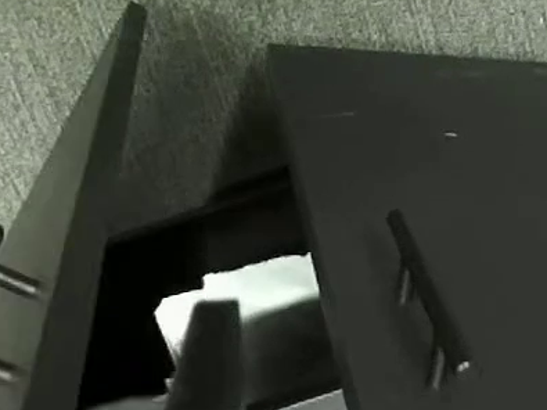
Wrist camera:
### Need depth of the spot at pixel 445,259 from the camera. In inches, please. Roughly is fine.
23

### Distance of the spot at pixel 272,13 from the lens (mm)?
1125

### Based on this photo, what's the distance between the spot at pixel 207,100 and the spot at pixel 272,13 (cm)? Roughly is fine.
12

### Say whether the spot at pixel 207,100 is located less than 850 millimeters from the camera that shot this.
No

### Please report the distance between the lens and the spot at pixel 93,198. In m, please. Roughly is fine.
0.58

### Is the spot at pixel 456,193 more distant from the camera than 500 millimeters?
Yes

